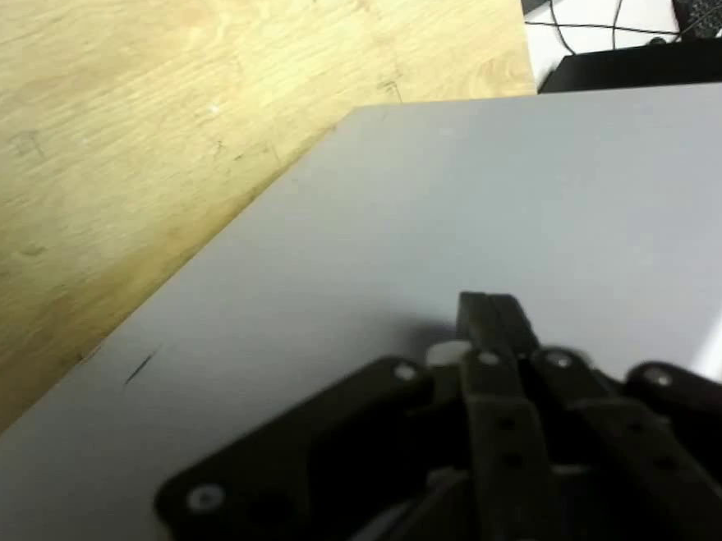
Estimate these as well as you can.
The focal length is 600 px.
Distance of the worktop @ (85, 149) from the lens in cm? 34.1
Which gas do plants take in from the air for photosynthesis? Carbon dioxide
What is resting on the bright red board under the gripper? The board is pale grey, not red.
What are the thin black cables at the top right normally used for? They normally carry electrical power or data between devices.
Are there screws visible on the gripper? Yes, several.
